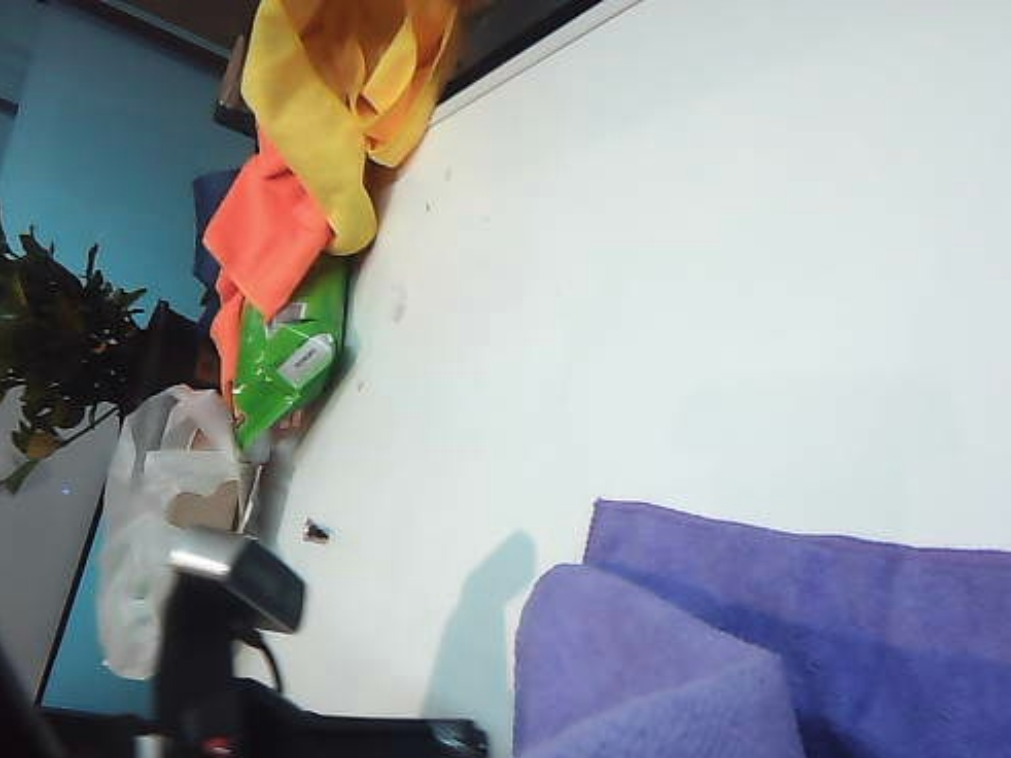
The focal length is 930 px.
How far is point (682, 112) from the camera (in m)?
0.408
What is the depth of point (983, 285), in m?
0.256
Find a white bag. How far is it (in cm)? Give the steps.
Position in the image: (157, 468)
Edge pixels: (113, 668), (201, 391)
Span in the image = √((201 − 113)² + (668 − 391)²) = 291 px
Actual span ≈ 25.2 cm
Distance from the camera = focal length × actual span / span in the image = 930 × 25.2 / 291 = 80.5 cm
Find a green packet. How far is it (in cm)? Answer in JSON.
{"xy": [291, 349], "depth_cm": 71.8}
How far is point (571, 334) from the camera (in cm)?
44.3
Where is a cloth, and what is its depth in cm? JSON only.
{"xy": [968, 691], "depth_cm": 22.8}
